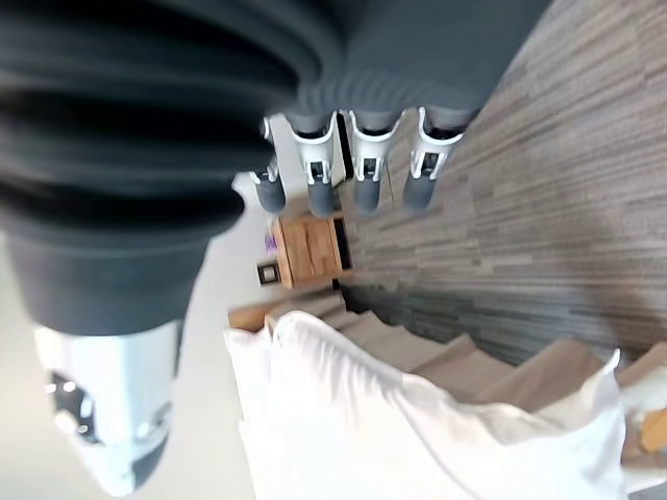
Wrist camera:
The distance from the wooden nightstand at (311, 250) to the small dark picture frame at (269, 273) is 39 centimeters.
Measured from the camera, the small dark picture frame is 213 centimeters away.
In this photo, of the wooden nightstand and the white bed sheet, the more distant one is the wooden nightstand.
